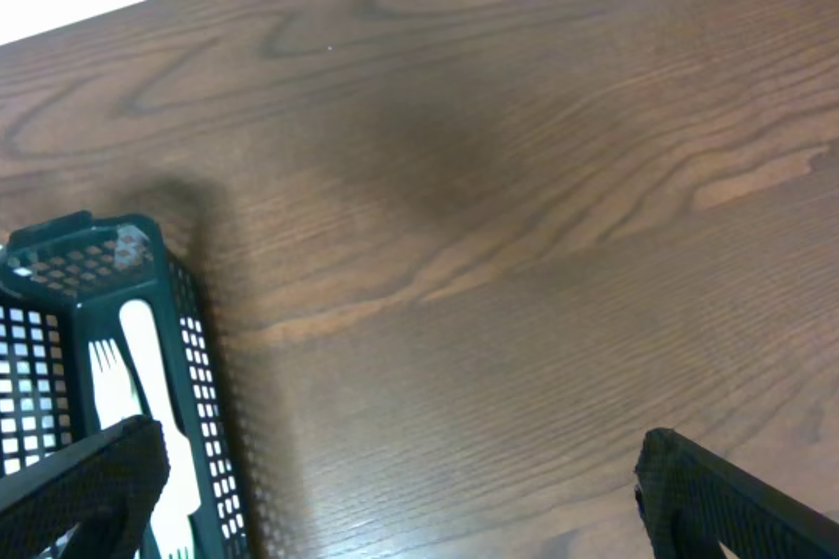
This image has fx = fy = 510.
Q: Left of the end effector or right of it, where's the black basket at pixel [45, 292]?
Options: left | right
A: left
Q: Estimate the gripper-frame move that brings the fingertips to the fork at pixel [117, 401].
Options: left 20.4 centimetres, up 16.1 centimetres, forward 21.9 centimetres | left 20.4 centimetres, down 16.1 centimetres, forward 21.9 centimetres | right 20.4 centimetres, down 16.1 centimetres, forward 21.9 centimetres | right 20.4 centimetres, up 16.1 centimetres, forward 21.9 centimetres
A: left 20.4 centimetres, down 16.1 centimetres, forward 21.9 centimetres
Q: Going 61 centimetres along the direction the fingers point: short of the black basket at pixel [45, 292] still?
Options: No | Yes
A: No
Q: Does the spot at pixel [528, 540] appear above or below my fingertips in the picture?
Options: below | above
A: below
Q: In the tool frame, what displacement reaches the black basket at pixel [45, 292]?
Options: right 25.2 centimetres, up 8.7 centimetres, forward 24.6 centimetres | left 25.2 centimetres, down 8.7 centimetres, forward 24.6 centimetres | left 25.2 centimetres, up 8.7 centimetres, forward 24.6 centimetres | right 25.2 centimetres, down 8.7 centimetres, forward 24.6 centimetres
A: left 25.2 centimetres, down 8.7 centimetres, forward 24.6 centimetres
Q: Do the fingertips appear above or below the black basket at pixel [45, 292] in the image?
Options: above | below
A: below
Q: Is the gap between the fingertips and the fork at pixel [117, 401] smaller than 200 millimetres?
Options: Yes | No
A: No
